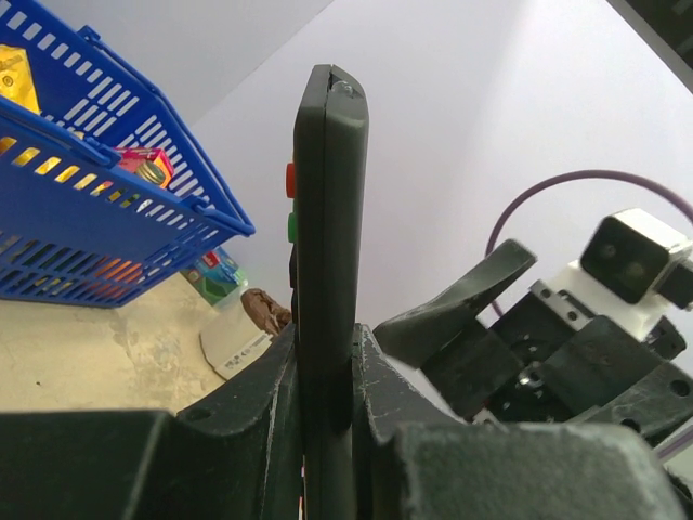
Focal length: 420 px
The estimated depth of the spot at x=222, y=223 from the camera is 0.480 metres.
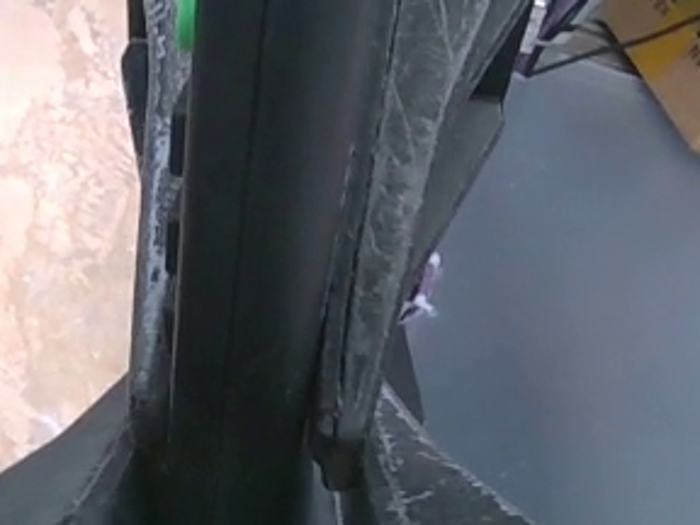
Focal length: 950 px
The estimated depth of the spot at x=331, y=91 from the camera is 0.084 metres.
